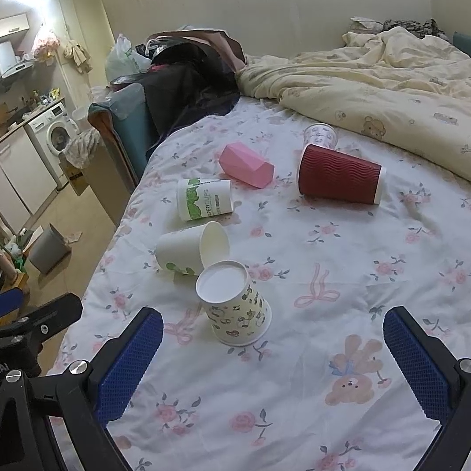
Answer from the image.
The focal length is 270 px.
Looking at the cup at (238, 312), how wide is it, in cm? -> 5.6 centimetres
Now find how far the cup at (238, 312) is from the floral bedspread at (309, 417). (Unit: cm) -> 12.1 centimetres
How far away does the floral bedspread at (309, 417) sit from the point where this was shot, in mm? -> 198 millimetres
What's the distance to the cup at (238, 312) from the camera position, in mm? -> 249 millimetres
